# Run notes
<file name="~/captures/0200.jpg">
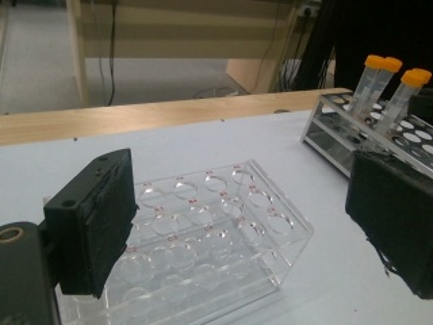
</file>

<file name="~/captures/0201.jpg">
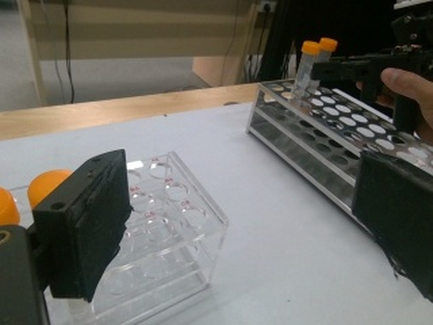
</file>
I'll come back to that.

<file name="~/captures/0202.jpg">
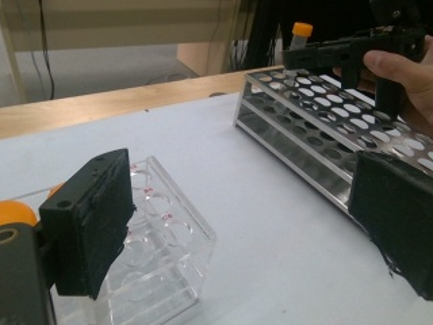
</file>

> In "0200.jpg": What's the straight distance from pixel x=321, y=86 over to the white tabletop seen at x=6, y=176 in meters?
1.56 m
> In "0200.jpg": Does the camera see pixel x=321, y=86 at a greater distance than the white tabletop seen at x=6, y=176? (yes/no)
yes
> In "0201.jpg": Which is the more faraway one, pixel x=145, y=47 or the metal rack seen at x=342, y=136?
pixel x=145, y=47
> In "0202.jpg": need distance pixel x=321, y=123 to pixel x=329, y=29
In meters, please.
1.15 m
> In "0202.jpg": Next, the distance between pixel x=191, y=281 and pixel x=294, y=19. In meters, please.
1.46 m
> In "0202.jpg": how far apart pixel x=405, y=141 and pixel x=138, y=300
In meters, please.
0.27 m
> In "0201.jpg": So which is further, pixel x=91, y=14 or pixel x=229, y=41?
pixel x=229, y=41
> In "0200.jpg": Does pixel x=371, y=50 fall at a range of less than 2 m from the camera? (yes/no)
yes
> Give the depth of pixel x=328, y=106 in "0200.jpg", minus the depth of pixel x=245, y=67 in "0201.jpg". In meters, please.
-1.48 m
